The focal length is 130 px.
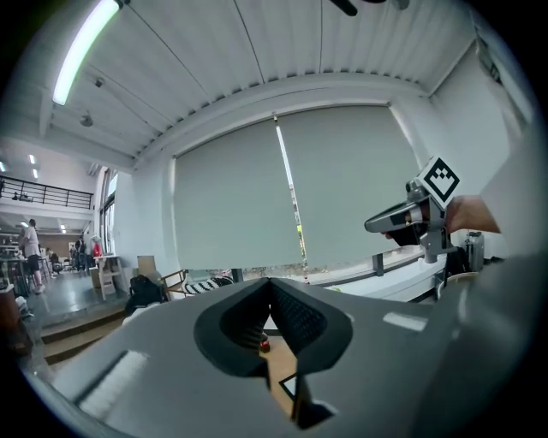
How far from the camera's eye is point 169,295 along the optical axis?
1373mm

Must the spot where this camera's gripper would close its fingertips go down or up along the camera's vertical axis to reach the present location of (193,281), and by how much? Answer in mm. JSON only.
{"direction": "down", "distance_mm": 535}

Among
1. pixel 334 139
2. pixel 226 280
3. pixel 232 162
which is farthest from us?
pixel 232 162

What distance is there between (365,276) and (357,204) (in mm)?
852

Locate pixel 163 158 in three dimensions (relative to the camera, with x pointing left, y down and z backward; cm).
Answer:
(175.5, -95.6, -163.1)

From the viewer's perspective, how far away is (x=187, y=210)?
1.669m

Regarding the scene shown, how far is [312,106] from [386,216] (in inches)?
74.26

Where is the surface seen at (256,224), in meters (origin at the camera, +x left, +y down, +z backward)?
(0.175, 0.081, -1.435)

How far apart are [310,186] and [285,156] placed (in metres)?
0.462

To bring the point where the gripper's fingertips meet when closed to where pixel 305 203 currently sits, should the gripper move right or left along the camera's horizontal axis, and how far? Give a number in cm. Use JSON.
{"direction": "right", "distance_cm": 34.4}

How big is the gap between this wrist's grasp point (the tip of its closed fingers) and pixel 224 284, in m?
1.266

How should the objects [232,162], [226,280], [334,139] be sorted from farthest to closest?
[232,162]
[334,139]
[226,280]

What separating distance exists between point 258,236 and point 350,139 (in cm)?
159.1

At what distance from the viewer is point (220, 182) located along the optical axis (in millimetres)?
1576

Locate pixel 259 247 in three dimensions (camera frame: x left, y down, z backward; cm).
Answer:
(14.6, 33.9, -141.1)

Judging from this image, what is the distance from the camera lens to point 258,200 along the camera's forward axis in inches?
57.07

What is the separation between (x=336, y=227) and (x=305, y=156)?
0.873 m

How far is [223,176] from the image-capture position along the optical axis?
1574 millimetres

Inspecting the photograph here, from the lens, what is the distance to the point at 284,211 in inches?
54.29

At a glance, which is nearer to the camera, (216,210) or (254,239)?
(254,239)

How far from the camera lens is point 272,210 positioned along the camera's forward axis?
1.406 metres

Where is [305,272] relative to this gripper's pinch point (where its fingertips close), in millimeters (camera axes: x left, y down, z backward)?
(-385, 602, -1328)

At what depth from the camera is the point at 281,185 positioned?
1408 millimetres

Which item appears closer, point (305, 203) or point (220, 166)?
point (305, 203)

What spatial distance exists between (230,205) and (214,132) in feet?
3.625

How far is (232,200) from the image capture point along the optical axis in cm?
152.0

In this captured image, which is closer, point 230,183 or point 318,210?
point 318,210
